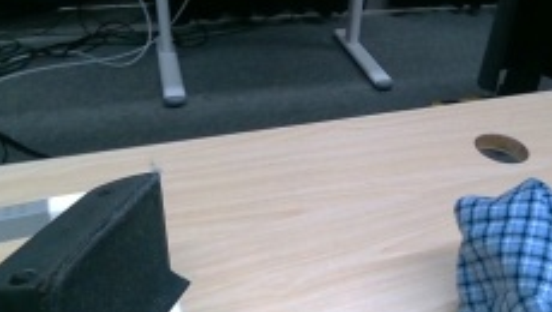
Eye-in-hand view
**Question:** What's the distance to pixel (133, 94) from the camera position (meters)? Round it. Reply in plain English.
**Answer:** Pixel (133, 94) sits 1.82 meters from the camera.

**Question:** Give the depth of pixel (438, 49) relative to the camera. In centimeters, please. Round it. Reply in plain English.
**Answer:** Pixel (438, 49) is at a depth of 226 centimeters.

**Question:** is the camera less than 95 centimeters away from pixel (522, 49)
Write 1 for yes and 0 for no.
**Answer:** 0

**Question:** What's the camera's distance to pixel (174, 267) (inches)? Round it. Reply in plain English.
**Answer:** The camera is separated from pixel (174, 267) by 13 inches.

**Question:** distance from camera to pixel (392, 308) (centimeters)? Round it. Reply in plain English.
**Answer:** The depth of pixel (392, 308) is 30 centimeters.

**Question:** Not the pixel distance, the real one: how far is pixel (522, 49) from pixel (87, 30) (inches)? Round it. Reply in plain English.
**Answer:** A straight line from pixel (522, 49) to pixel (87, 30) would be 65 inches long.

